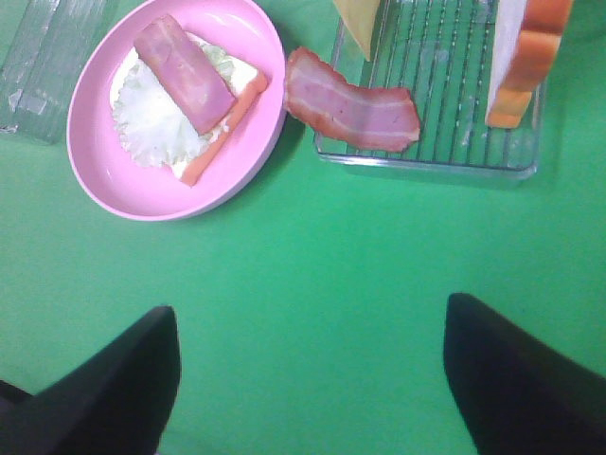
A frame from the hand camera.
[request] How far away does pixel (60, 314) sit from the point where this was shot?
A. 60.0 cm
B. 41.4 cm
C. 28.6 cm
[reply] B
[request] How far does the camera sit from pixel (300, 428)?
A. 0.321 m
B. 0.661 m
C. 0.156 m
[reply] A
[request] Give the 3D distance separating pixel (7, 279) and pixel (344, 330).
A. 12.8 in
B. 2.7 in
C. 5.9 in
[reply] A
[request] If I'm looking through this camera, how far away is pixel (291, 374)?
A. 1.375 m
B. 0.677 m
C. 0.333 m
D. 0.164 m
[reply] C
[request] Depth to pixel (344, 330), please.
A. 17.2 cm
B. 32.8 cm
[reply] B
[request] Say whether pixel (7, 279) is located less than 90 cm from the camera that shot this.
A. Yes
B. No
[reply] A
